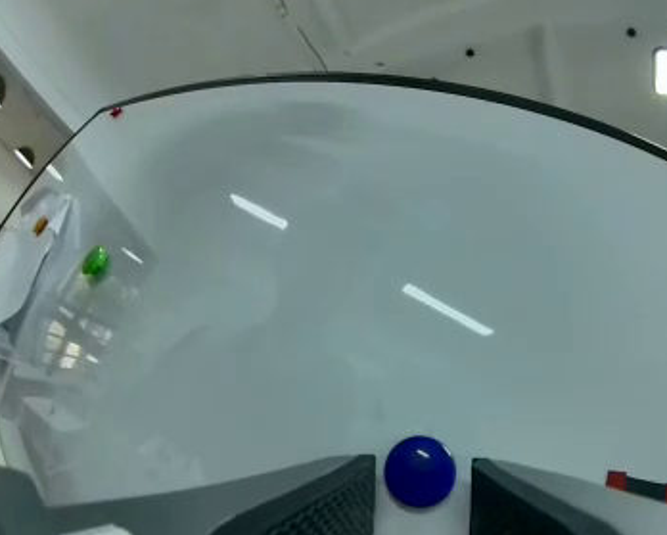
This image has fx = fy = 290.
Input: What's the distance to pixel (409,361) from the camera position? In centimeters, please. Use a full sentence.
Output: The depth of pixel (409,361) is 12.6 cm.
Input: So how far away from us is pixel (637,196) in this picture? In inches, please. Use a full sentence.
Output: Pixel (637,196) has a depth from the camera of 5.4 in.
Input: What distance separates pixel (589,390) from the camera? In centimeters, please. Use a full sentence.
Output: From the viewpoint of this photo, pixel (589,390) is 9.1 cm away.
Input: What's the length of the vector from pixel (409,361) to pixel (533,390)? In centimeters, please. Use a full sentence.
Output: In the real scene, pixel (409,361) and pixel (533,390) are separated by 6.1 cm, point to point.
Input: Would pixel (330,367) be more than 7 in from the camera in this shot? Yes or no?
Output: no
